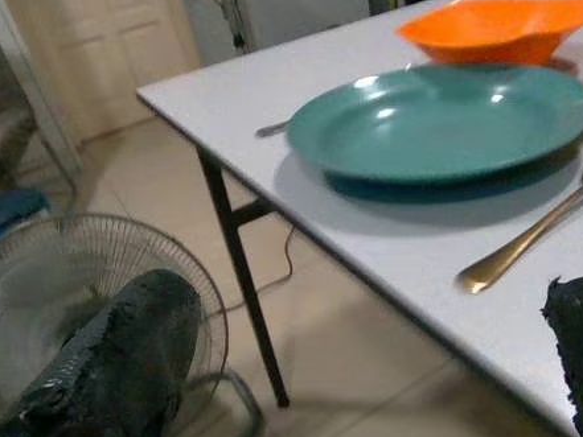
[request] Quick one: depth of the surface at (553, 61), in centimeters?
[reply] 53.6 cm, roughly.
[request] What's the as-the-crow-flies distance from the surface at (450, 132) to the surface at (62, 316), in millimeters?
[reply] ~750 mm
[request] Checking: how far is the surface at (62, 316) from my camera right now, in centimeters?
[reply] About 93.1 cm.
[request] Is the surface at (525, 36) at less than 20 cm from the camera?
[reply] no
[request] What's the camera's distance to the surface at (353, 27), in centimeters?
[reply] The depth is 86.6 cm.
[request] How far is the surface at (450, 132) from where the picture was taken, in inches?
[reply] It's roughly 17.2 in from the lens.
